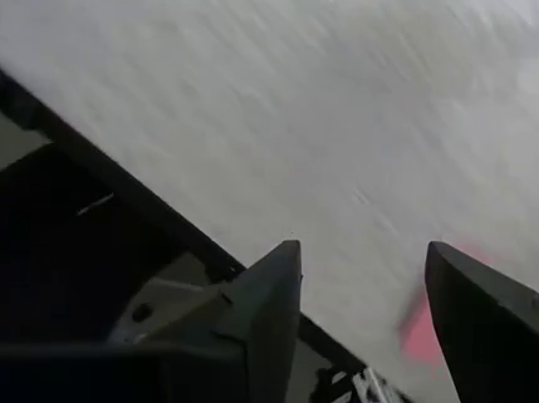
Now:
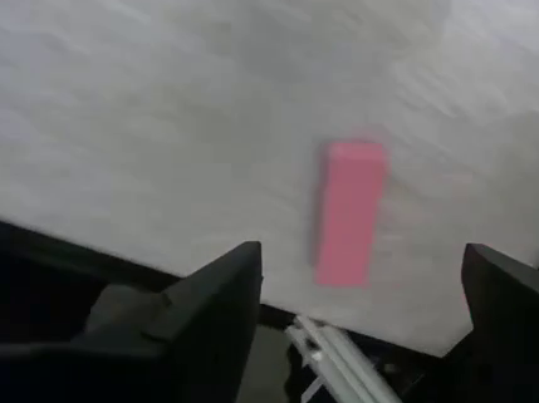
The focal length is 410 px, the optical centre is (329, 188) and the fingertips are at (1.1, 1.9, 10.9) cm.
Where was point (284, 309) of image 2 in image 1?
[358, 358]
